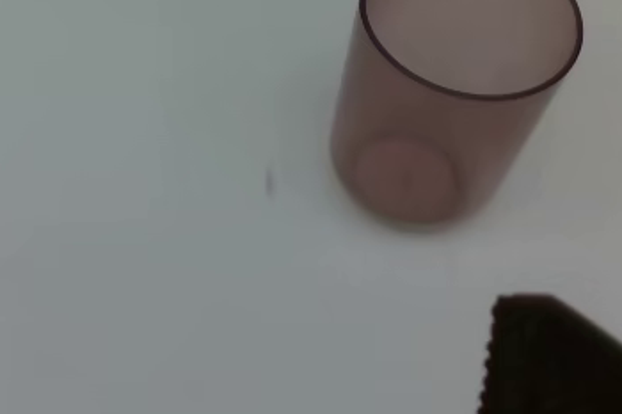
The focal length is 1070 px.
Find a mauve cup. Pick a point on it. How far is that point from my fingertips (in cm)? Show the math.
Where the fingertips would meet: at (186, 338), depth ~ 12.4 cm
Mauve cup: at (464, 45), depth ~ 37.7 cm
Forward = object depth - fingertip depth = 37.7 - 12.4 = 25.3 cm
Right of the fingertips ~ 10.4 cm
Down from the fingertips ~ -4.1 cm
Total distance = sqrt(forward**2 + right**2 + down**2) = sqrt(25.3**2 + 10.4**2 + (-4.1)**2) = 27.7 cm
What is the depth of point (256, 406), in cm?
36.4
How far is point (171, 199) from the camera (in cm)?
41.1
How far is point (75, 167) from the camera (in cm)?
41.8
